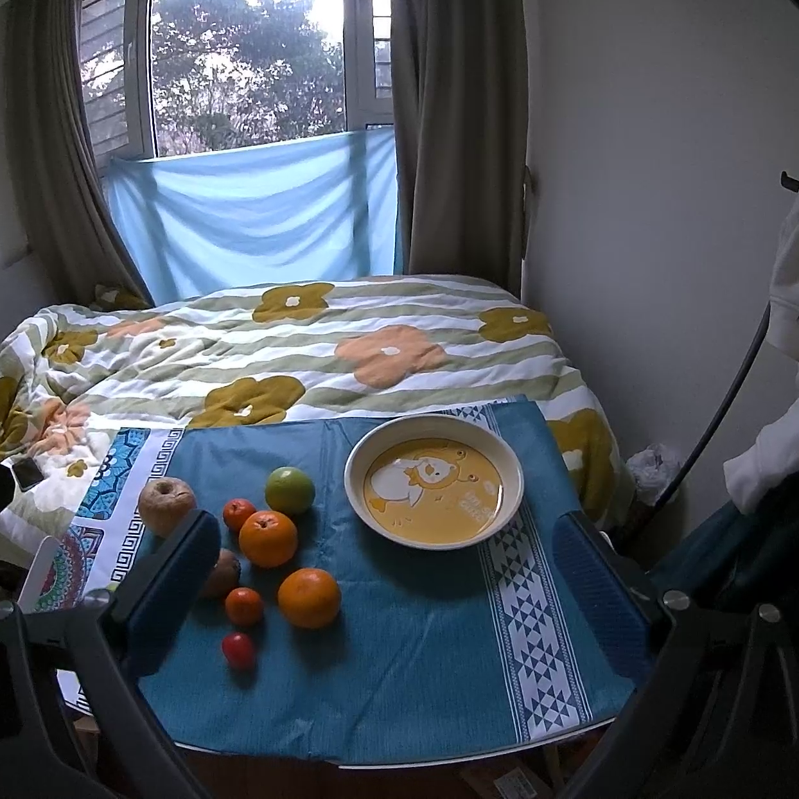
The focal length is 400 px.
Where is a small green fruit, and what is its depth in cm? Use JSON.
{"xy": [288, 487], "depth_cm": 40.4}
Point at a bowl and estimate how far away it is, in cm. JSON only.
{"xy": [427, 426], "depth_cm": 50.8}
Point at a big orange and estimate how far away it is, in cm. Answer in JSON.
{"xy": [266, 533], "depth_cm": 35.6}
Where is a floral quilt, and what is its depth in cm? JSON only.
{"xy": [377, 345], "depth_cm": 105.7}
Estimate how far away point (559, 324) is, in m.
1.281
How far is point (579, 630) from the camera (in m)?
0.296
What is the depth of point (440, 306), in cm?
121.8
